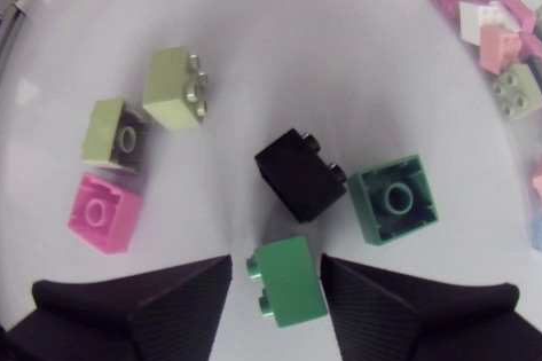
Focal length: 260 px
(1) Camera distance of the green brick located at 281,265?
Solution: 90 mm
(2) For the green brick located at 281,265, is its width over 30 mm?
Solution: no
